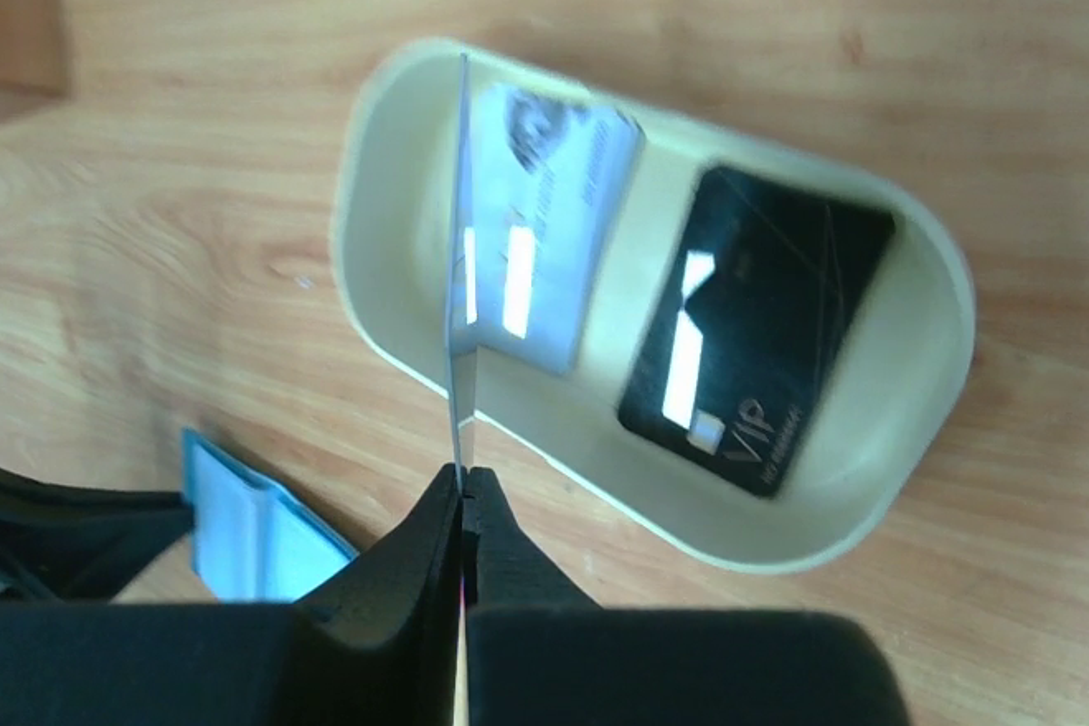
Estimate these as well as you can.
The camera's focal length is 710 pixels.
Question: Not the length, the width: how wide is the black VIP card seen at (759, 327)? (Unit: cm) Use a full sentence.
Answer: The width across the black VIP card seen at (759, 327) works out to 5.2 cm.

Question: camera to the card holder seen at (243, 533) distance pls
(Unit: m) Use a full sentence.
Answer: In this image, the depth of the card holder seen at (243, 533) is roughly 0.372 m.

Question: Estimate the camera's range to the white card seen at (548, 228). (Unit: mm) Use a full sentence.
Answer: Relative to the camera, the white card seen at (548, 228) sits at a depth of 237 mm.

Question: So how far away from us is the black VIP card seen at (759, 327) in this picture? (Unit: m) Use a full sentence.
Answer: The black VIP card seen at (759, 327) lies at roughly 0.202 m from the camera.

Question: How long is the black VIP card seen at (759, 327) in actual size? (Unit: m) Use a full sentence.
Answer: Judging from the image, the black VIP card seen at (759, 327) is about 0.085 m long.

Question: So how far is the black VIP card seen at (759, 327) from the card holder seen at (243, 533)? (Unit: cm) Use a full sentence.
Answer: From the black VIP card seen at (759, 327) to the card holder seen at (243, 533) it is 28.5 cm.

